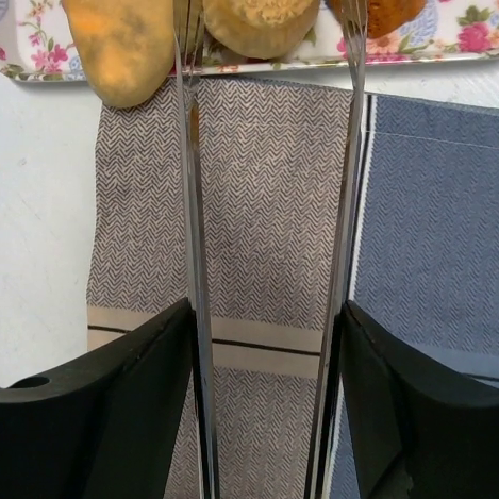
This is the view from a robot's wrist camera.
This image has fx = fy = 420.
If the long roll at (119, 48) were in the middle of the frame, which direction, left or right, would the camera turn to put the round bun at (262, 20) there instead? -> Right.
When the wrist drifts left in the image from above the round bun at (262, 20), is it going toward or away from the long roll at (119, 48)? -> Toward.
